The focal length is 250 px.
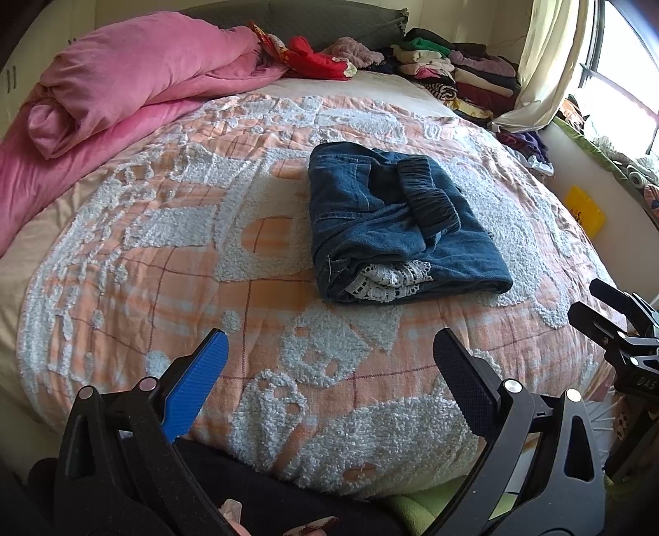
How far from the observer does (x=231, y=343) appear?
16.6 centimetres

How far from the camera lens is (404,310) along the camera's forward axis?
200 millimetres

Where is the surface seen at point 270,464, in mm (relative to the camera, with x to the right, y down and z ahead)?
(-41, 144, 137)

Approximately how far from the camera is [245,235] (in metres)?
0.227

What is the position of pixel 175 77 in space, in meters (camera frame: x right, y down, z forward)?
(-0.305, -0.371, 0.334)

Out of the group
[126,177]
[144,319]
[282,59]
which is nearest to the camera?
[144,319]

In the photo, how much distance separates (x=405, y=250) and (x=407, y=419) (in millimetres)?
122

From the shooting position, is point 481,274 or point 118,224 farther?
point 118,224

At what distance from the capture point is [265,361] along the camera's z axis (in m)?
0.164

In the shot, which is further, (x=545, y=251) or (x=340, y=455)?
(x=545, y=251)

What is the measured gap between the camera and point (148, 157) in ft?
0.930

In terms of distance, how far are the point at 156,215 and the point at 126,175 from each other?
13.0 centimetres

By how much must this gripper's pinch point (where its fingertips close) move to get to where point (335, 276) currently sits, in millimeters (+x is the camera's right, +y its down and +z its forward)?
(5, -26, 37)

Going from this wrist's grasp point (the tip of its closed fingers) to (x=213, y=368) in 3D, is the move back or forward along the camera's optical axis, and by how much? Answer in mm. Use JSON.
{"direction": "back", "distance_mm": 40}

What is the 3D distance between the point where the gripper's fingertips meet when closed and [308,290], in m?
0.070

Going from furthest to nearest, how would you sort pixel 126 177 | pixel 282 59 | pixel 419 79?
pixel 419 79 > pixel 282 59 > pixel 126 177

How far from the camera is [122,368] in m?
0.137

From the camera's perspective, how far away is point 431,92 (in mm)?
1269

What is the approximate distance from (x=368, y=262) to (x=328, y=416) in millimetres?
110

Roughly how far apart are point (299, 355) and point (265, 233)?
0.117 meters

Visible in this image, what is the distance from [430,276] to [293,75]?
3.476ft

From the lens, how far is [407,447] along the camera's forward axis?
0.474 feet

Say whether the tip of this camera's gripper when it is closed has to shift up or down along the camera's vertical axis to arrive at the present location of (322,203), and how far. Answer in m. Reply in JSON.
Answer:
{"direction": "up", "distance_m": 0.082}

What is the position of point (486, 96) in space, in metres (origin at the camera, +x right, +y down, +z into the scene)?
(1.101, -1.164, 1.230)

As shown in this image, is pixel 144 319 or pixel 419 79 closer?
pixel 144 319

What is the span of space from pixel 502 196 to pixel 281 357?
1.398ft

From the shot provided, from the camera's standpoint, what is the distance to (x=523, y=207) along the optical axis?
34.3cm
